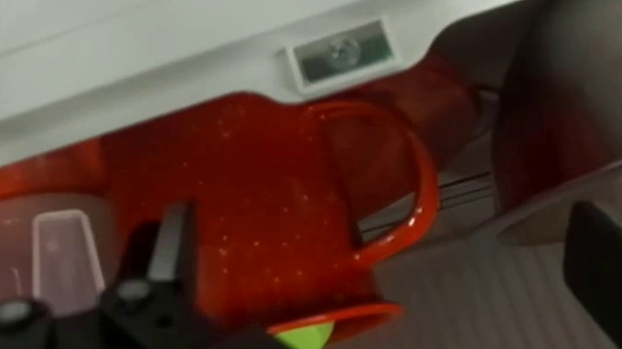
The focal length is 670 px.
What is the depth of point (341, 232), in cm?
20.9
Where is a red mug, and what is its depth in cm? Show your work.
Position in the image: (232, 156)
Opposite edges: (115, 207), (430, 225)
Span in the image = sqrt((430 - 115)^2 + (225 - 207)^2) = 316 px
Physical span ≈ 10.4 cm
Depth = focal length * physical span / span in the image = 670 * 10.4 / 316 = 22.1 cm
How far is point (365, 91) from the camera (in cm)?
21.9
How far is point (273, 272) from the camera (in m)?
0.192
